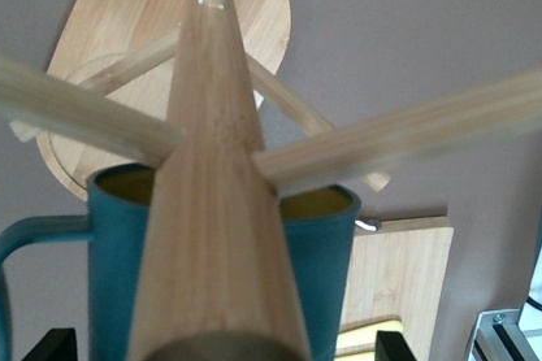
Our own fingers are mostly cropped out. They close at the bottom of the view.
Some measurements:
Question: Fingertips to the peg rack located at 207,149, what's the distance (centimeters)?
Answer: 10 centimeters from the fingertips.

